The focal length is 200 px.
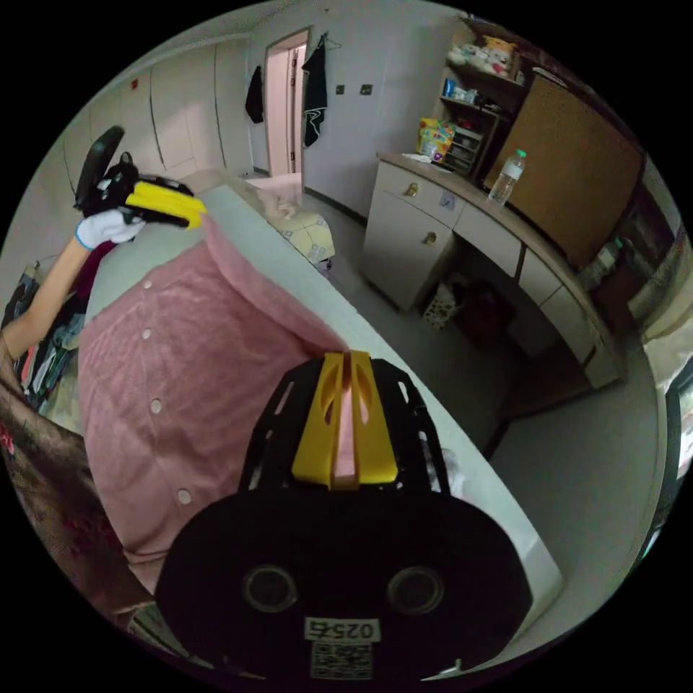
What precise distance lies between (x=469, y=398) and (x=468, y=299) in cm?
63.0

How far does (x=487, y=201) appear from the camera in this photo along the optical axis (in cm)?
52.3

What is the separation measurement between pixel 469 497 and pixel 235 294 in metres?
0.382

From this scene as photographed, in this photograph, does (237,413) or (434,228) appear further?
(434,228)

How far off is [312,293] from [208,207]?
0.420 meters

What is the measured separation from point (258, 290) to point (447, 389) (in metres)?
1.160

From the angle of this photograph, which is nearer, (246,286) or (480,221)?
(246,286)

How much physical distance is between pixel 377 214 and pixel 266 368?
1019 millimetres

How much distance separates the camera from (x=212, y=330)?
0.223 m

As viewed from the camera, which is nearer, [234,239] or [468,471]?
[468,471]

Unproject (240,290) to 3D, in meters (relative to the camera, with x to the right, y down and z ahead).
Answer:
(-0.142, -0.084, 0.243)

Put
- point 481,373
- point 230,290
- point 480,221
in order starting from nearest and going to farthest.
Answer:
point 230,290, point 480,221, point 481,373

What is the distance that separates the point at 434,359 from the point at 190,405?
122.2cm

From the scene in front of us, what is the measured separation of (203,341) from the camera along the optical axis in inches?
8.51

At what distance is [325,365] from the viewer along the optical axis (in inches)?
4.18

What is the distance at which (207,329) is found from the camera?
0.223 meters

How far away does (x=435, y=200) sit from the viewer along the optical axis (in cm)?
63.3

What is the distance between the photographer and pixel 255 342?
22.0 cm

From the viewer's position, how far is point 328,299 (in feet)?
0.847

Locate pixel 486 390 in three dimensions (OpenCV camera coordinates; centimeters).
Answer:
(93.4, 24.3, 113.3)

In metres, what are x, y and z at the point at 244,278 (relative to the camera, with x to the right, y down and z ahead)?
(-0.139, -0.102, 0.245)

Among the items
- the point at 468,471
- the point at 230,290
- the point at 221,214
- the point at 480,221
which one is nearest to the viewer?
the point at 468,471

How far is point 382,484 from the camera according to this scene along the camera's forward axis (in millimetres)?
57
